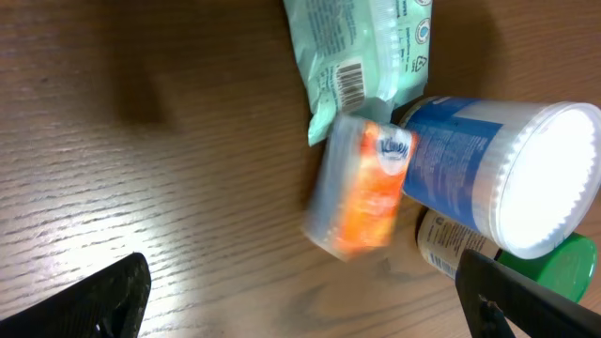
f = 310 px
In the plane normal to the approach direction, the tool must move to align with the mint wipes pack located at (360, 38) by 31 mm to the right and 67 mm up.
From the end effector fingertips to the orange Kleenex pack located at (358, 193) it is 79 mm.
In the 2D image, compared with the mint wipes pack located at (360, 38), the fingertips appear lower.
